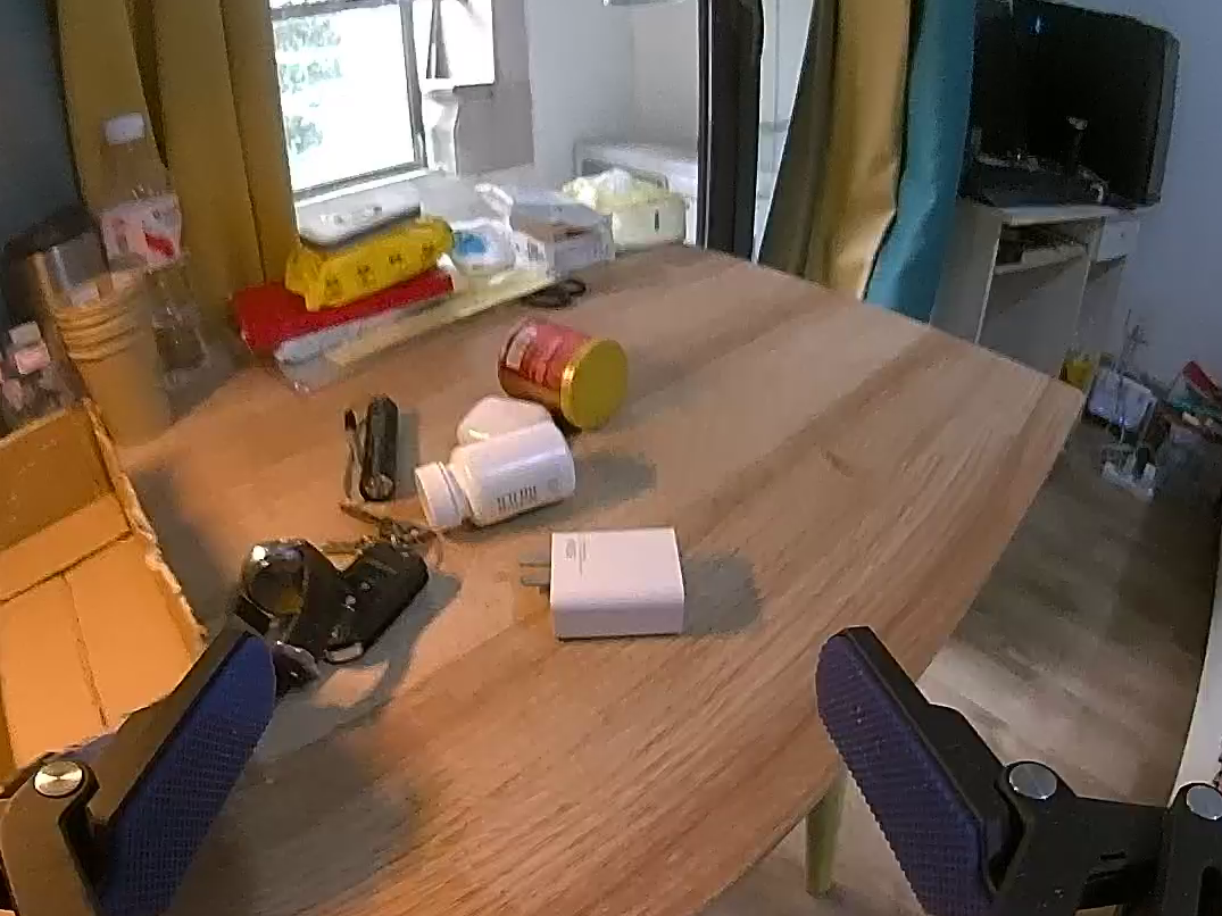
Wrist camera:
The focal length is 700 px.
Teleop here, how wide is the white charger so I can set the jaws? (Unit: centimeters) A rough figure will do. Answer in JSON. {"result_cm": 6}
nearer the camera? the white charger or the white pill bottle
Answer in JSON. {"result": "white charger"}
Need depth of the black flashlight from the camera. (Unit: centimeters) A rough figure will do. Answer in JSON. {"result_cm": 41}
